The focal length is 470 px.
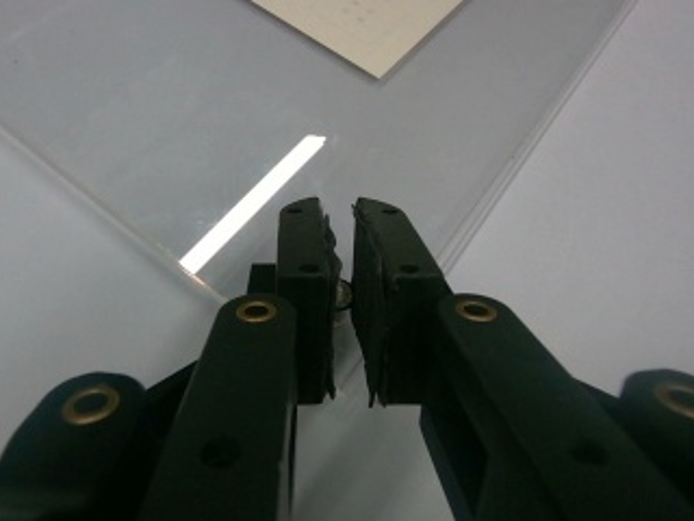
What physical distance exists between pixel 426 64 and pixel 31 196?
0.415 feet

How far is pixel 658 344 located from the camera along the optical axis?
125 mm

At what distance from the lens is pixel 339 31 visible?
0.160 metres

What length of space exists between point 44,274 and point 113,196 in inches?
1.02

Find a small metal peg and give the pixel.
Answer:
[343, 294]

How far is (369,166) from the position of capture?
13.6 cm

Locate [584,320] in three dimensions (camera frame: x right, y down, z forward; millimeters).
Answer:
(60, 15, 125)

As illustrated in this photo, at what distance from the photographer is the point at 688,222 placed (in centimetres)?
14.6

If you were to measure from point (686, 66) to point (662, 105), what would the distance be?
0.087 feet

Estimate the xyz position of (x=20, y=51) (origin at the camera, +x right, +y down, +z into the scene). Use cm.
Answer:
(-10.0, -6.4, 13.5)

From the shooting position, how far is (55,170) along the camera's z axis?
118mm

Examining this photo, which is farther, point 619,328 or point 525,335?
point 619,328

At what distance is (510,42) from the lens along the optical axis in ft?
0.562

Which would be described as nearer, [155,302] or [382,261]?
[382,261]

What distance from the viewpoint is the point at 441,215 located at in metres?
0.132

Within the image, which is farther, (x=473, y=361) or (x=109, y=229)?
(x=109, y=229)

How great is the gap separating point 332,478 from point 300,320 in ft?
0.136

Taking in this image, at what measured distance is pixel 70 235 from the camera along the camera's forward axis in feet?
0.363
